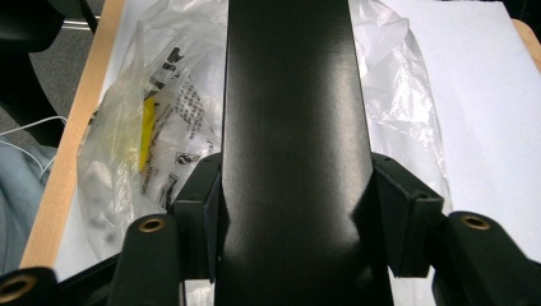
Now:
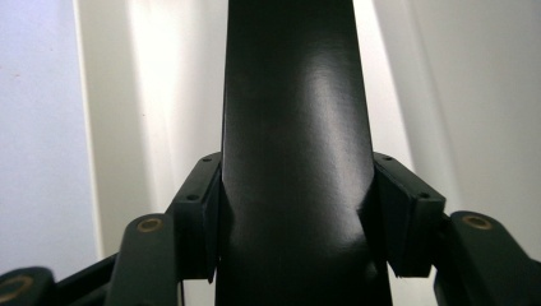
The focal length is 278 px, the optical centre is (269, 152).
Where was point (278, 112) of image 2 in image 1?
moved
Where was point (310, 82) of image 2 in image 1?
moved
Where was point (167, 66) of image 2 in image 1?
out of view
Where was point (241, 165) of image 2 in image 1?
moved
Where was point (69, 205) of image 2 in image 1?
out of view
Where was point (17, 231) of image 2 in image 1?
out of view
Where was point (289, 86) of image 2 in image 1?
moved
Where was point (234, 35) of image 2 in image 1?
moved
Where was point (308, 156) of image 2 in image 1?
moved
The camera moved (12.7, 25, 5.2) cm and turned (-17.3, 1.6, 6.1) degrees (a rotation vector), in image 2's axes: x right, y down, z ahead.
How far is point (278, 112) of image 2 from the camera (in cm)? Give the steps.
Same point in image 1: it moved, so can't triangulate
Depth ≈ 9.1 cm
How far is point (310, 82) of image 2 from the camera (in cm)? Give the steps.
Same point in image 1: it moved, so can't triangulate
Depth ≈ 9.5 cm
